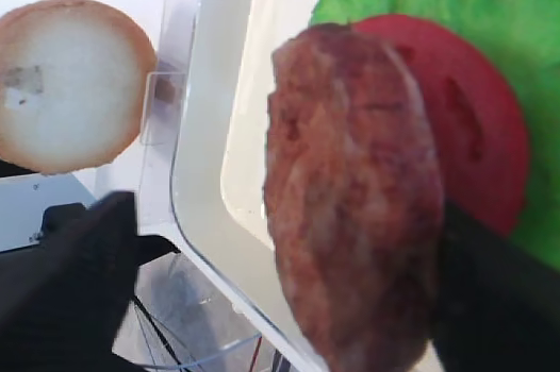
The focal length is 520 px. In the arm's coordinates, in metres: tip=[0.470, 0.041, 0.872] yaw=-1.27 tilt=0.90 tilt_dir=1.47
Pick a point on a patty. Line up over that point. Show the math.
Patty: pixel (356, 209)
Spot straight below the gripper: (452, 182)
Error right in the image ≈ 0.027 m (measured parallel to the ground, though from here the point appears left of the landing spot)
Error up in the image ≈ 0.009 m (measured parallel to the ground, though from here the point appears below the landing spot)
Image right, in the arm's axes = (cos(yaw), sin(yaw)) = (cos(-1.27), sin(-1.27)) = (0.296, -0.955)
Image up, in the arm's axes = (-sin(yaw), cos(yaw)) = (0.955, 0.296)
Move = error right * image right + error up * image up = 0.027 * (0.296, -0.955) + 0.009 * (0.955, 0.296) = (0.017, -0.023) m
Goal = tip + move = (0.470, 0.041) + (0.017, -0.023) = (0.487, 0.018) m
Distance to move = sqrt(0.017^2 + (-0.023)^2) = 0.029 m
Lined up already (within 0.02 m)? 0.029 >= 0.02, so no
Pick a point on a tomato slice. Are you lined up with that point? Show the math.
Tomato slice: pixel (478, 139)
Spot straight below the gripper: (452, 182)
Error right in the image ≈ 0.025 m
Error up in the image ≈ 0.019 m
Image right, in the arm's axes = (cos(yaw), sin(yaw)) = (cos(-1.27), sin(-1.27)) = (0.296, -0.955)
Image up, in the arm's axes = (-sin(yaw), cos(yaw)) = (0.955, 0.296)
Move = error right * image right + error up * image up = 0.025 * (0.296, -0.955) + 0.019 * (0.955, 0.296) = (0.026, -0.018) m
Goal = tip + move = (0.470, 0.041) + (0.026, -0.018) = (0.496, 0.023) m
Distance to move = sqrt(0.026^2 + (-0.018)^2) = 0.032 m
Lined up (within 0.02 m)? 0.032 >= 0.02, so no
